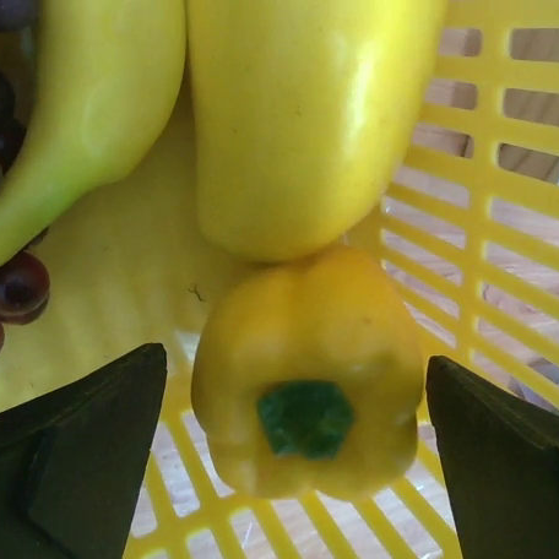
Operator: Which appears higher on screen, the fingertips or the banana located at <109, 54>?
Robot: In the camera image, the banana located at <109, 54> appears higher than the fingertips.
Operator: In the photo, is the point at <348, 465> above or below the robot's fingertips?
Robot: The point at <348, 465> appears below the robot's fingertips in the photo.
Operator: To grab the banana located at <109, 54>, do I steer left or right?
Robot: Left for the banana located at <109, 54>.
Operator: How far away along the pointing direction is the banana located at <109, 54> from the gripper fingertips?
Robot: That'd be 2.7 cm.
